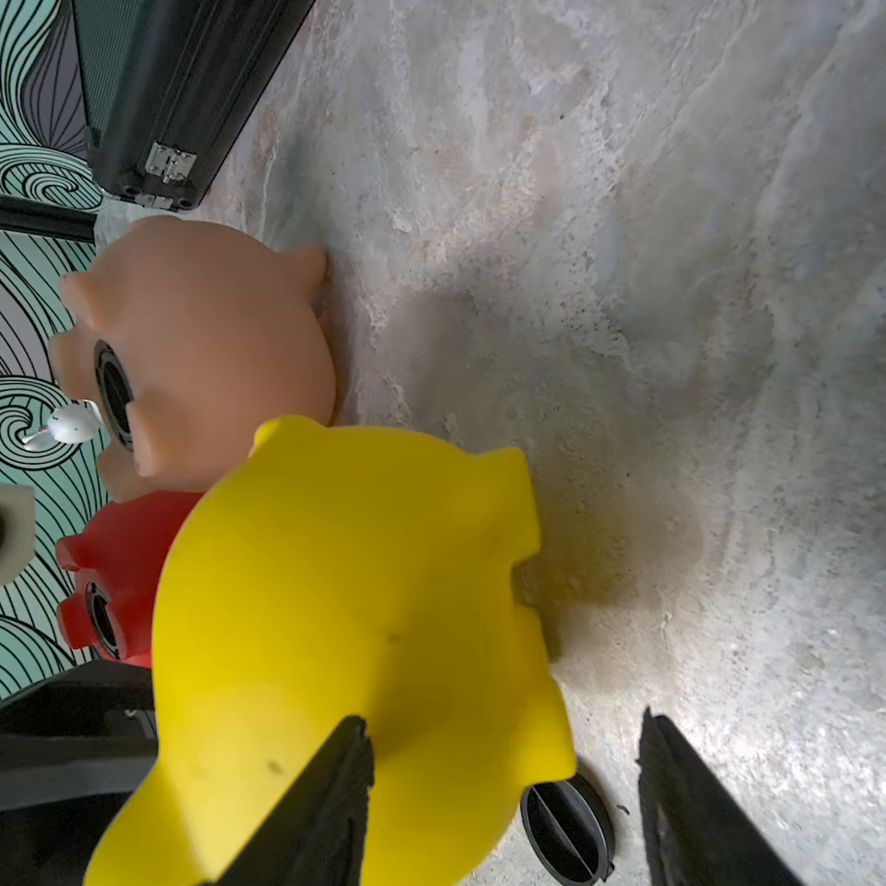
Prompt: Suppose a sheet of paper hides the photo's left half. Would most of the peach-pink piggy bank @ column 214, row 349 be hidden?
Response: yes

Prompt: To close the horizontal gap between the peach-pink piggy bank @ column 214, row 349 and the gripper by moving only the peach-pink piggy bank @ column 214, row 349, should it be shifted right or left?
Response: right

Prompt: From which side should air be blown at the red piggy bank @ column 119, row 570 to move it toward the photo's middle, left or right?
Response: left

